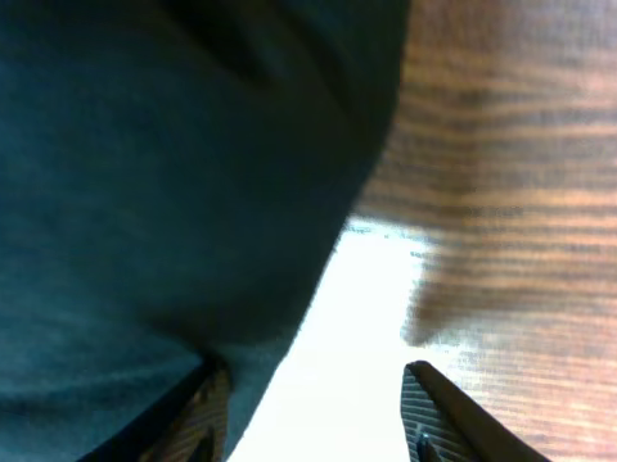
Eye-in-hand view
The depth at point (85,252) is 0.097 meters.
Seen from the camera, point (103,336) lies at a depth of 0.110 meters.
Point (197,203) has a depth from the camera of 0.089 meters.
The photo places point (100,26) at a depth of 0.073 meters.
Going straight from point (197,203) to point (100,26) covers 0.037 meters.
